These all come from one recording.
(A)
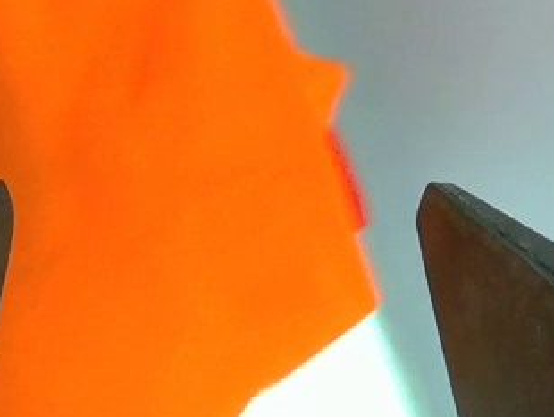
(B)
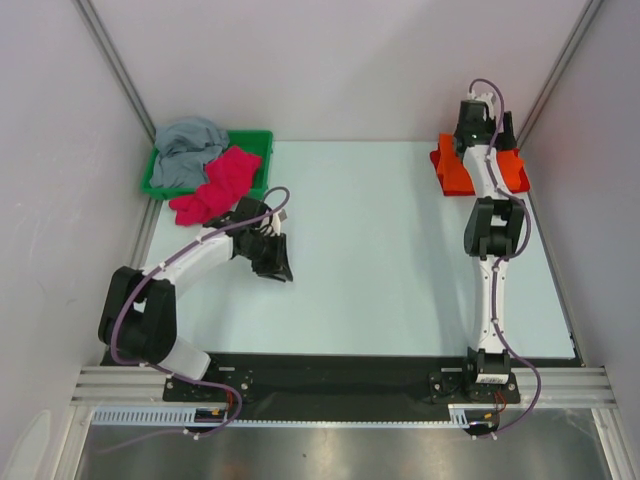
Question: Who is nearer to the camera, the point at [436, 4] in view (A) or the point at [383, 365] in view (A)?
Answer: The point at [436, 4] in view (A)

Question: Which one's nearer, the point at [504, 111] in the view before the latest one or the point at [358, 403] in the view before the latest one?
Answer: The point at [504, 111] in the view before the latest one

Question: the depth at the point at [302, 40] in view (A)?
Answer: 35.4 cm

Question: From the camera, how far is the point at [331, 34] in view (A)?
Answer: 34.3 cm

